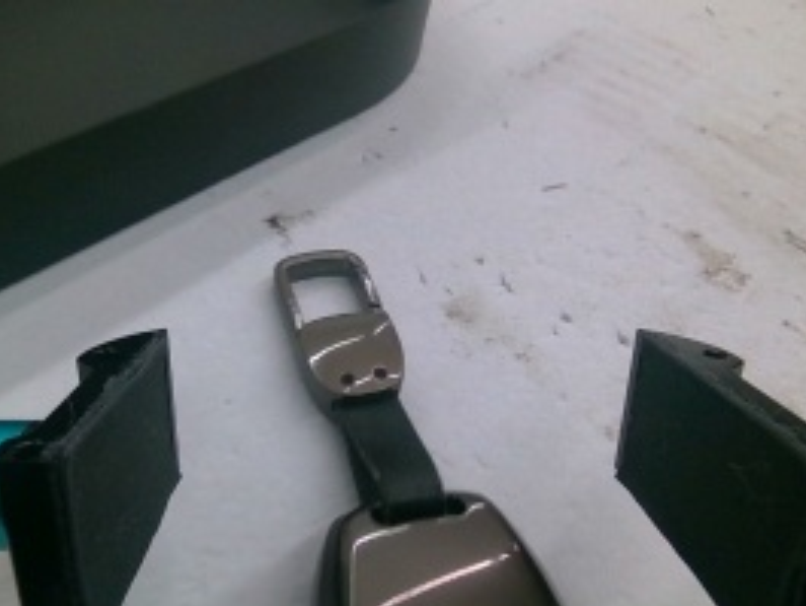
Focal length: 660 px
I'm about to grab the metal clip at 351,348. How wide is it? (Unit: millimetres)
20 mm

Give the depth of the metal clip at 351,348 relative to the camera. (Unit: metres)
0.135 m

